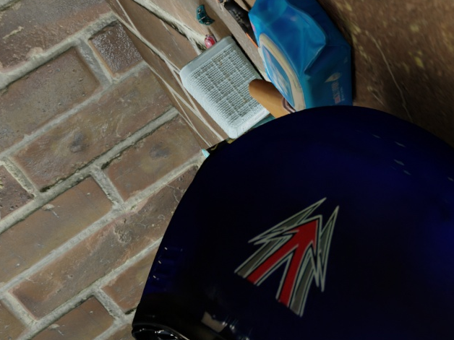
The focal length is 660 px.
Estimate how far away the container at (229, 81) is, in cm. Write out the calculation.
Endpoints: (200, 54), (253, 126)
Real span ≈ 12.8 cm
Span in the image = sqrt((253 - 200)^2 + (126 - 54)^2) = 89 px
Distance from the camera = focal length * real span / span in the image = 660 * 12.8 / 89 = 94.9 cm
